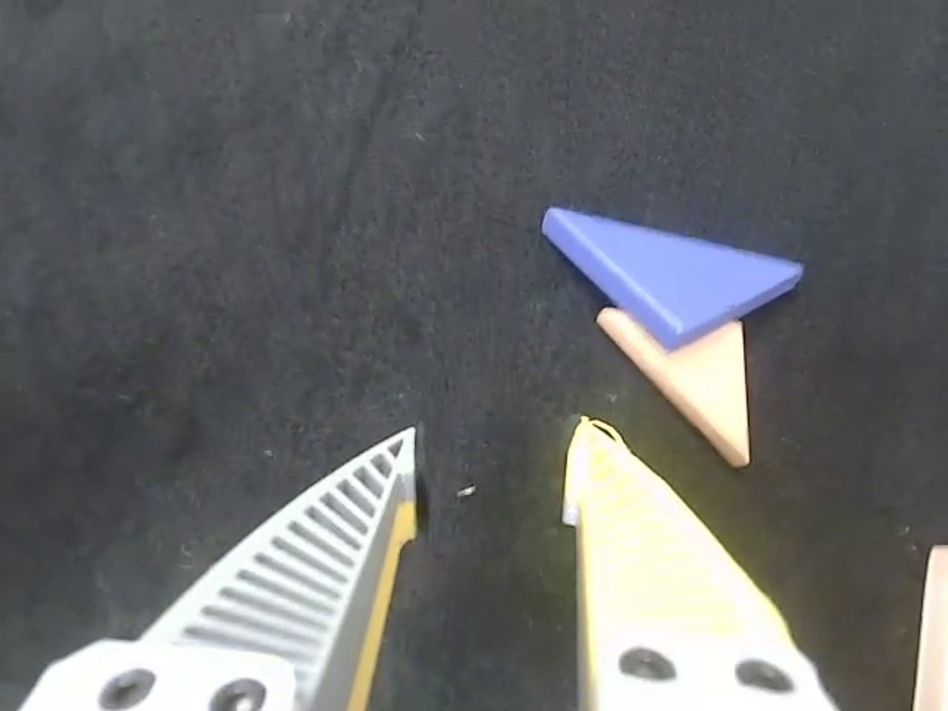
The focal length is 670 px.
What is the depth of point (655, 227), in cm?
17.7
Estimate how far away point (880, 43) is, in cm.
19.5
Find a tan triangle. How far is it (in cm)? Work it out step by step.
Position in the image: (696, 385)
Edge pixels: (664, 396), (741, 323)
Span in pixels = sqrt((741 - 664)^2 + (396 - 323)^2) = 106 px
Physical span ≈ 2.7 cm
Distance from the camera = focal length * physical span / span in pixels = 670 * 2.7 / 106 = 17.1 cm
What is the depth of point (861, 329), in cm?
17.3
